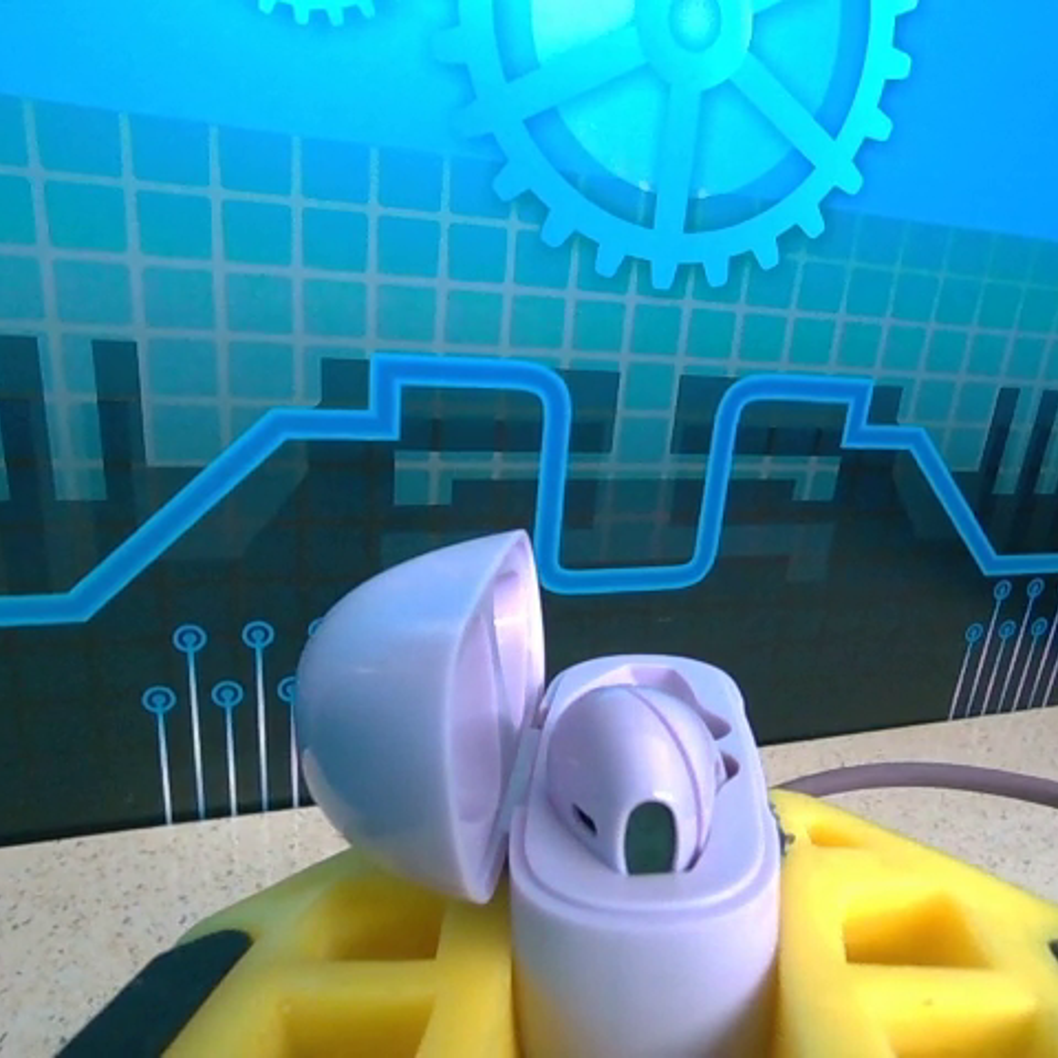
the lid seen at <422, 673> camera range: 6.3 cm.
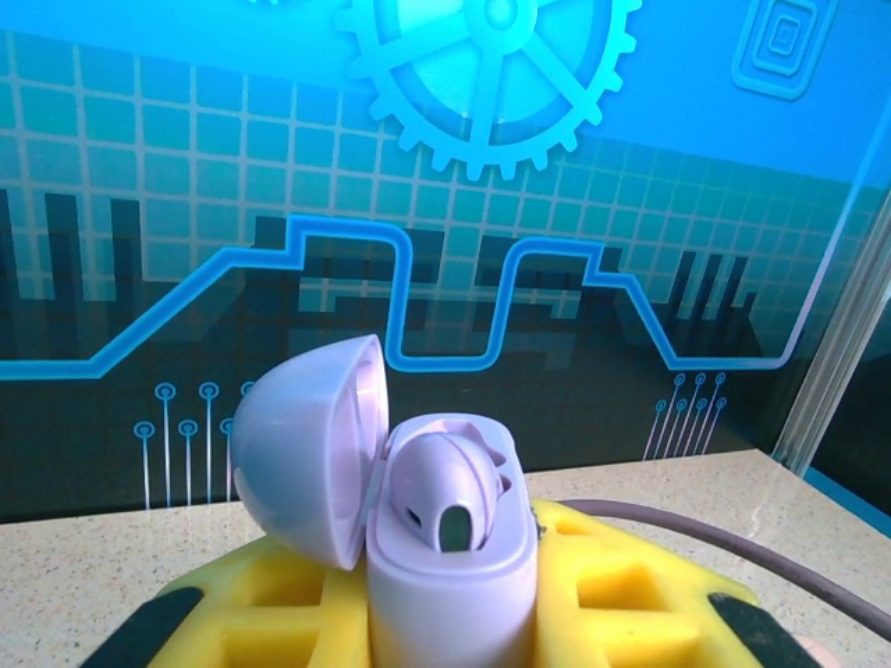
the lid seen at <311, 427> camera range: 6.2 cm.
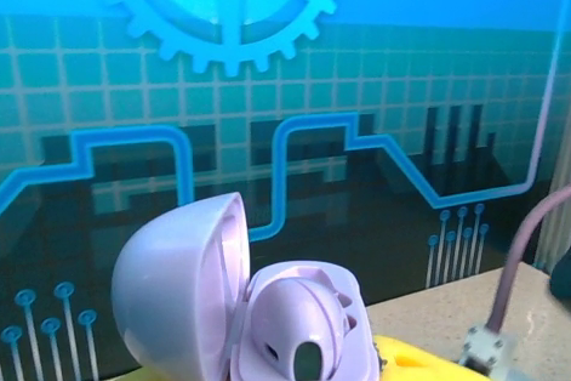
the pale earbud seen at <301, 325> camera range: 6.3 cm.
